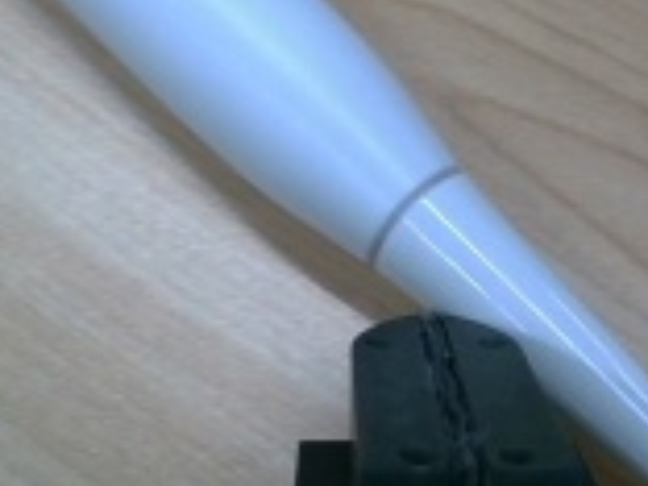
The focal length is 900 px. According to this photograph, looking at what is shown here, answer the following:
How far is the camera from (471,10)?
0.136m

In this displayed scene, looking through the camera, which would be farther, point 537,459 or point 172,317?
point 172,317

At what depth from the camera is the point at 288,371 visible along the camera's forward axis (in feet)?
0.387

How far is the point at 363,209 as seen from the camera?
94 millimetres

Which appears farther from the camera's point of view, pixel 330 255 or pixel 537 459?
pixel 330 255

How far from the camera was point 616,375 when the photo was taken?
9.0 centimetres

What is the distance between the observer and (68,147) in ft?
0.437

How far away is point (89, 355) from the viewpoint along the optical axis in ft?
0.398

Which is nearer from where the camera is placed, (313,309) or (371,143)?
(371,143)

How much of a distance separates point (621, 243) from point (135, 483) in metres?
0.072

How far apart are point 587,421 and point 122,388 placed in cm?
6.1

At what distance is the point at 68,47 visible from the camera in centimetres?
14.0

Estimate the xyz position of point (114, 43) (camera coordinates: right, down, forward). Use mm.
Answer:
(-29, -27, 129)

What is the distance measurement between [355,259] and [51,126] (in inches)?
1.94

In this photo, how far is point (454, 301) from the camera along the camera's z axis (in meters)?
0.094

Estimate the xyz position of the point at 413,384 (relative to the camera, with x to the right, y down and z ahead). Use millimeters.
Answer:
(9, 14, 87)

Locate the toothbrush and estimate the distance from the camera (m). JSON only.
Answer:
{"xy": [243, 31], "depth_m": 0.106}

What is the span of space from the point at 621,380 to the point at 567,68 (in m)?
0.057
